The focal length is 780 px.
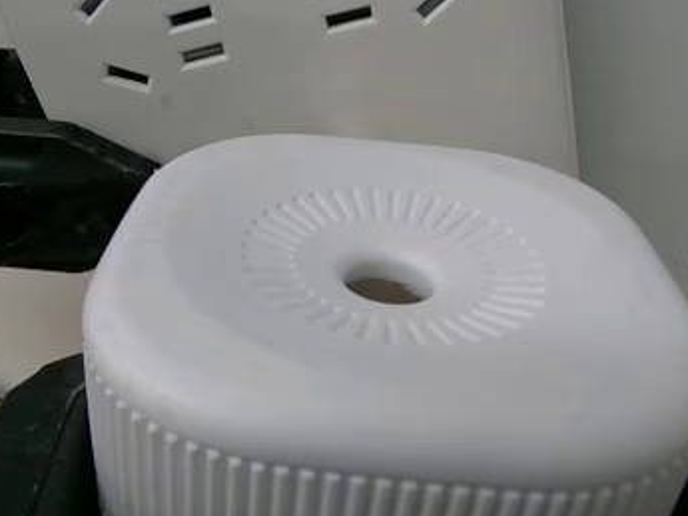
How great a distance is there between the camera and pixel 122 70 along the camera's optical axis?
0.435 feet

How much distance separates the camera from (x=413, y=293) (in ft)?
0.277

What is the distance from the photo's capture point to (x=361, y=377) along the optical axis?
0.202 feet

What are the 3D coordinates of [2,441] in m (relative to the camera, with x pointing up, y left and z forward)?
(-0.017, 0.031, 0.069)

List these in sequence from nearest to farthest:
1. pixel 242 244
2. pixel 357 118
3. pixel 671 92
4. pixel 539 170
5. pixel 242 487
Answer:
1. pixel 242 487
2. pixel 242 244
3. pixel 539 170
4. pixel 357 118
5. pixel 671 92

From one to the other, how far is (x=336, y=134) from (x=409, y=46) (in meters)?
0.019

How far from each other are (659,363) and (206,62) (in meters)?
0.086

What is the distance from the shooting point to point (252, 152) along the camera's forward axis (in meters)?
0.096

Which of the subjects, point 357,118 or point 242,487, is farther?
point 357,118

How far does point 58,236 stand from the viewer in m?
0.130

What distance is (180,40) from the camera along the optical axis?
12.5cm

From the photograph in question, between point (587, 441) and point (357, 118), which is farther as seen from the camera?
point (357, 118)

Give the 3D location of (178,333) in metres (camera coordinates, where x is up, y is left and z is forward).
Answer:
(-0.006, 0.014, 0.063)

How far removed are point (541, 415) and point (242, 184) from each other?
4.4 centimetres

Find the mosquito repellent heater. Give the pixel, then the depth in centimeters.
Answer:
(395, 431), 5.8 centimeters

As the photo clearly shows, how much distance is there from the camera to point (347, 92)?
127 millimetres

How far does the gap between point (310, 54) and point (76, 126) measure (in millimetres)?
42

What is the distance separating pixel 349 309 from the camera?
7.2 centimetres
